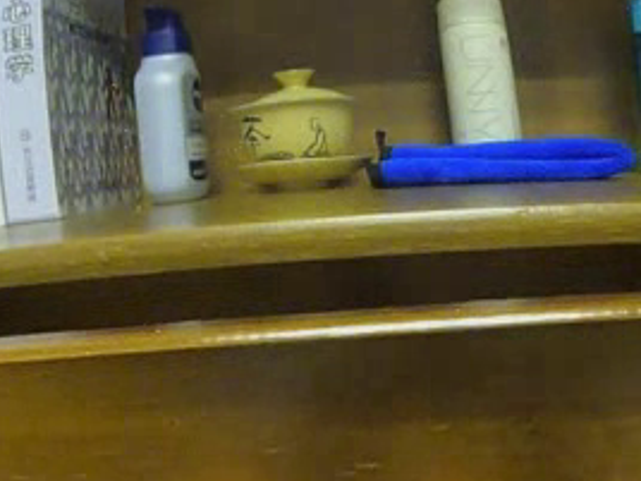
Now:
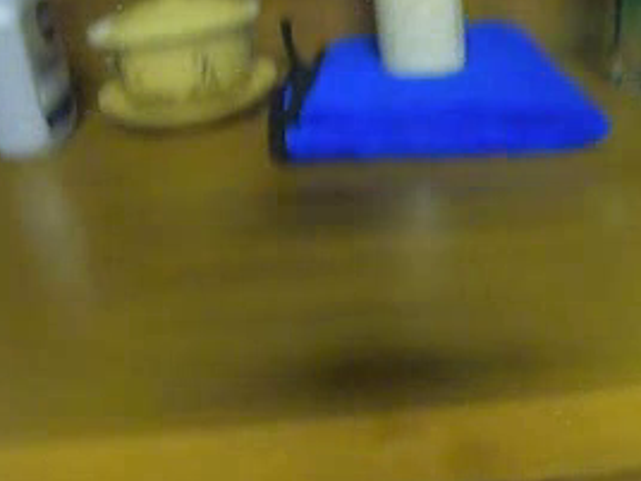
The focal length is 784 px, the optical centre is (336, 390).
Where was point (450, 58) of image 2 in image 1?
[508, 135]
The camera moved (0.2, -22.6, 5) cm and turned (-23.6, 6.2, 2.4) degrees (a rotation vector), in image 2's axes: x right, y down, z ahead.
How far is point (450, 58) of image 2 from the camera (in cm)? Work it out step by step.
Same point in image 1: (508, 135)
Lens distortion: too large to triangulate
Depth by eye: about 35.5 cm
